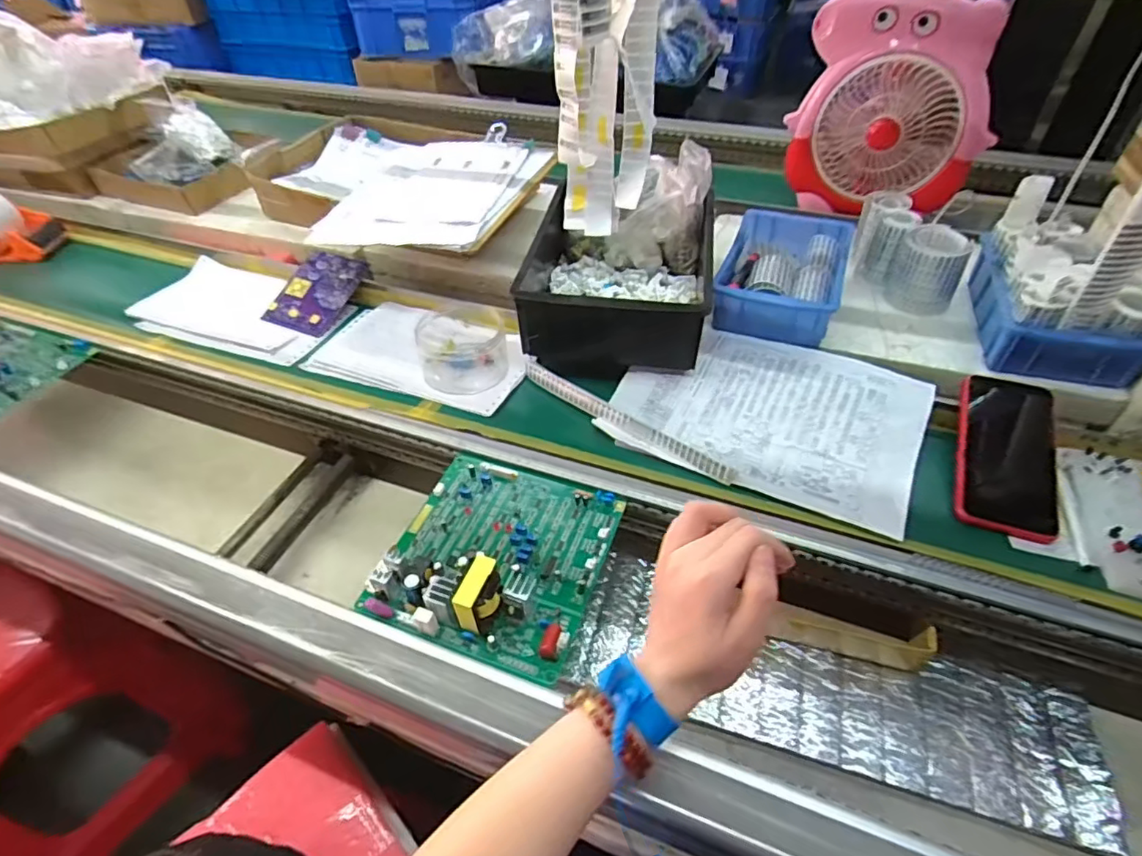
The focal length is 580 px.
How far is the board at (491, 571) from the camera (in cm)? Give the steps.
Edges: (369, 574), (571, 652)
Actual size ~ 18.4 cm
Size in the image = sqrt((571 - 369)**2 + (652 - 574)**2) = 217 px
Distance from the camera = focal length * actual size / size in the image = 580 * 18.4 / 217 = 49.2 cm
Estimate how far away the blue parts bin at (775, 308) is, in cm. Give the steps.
Edges: (792, 214), (767, 340)
Actual size ~ 15.2 cm
Size in the image = sqrt((792 - 767)**2 + (340 - 214)**2) = 128 px
Distance from the camera = focal length * actual size / size in the image = 580 * 15.2 / 128 = 68.9 cm
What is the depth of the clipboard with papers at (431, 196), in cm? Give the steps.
Edges: (308, 242), (553, 152)
Actual size ~ 34.0 cm
Size in the image = sqrt((553 - 308)**2 + (242 - 152)**2) = 261 px
Distance from the camera = focal length * actual size / size in the image = 580 * 34.0 / 261 = 75.6 cm
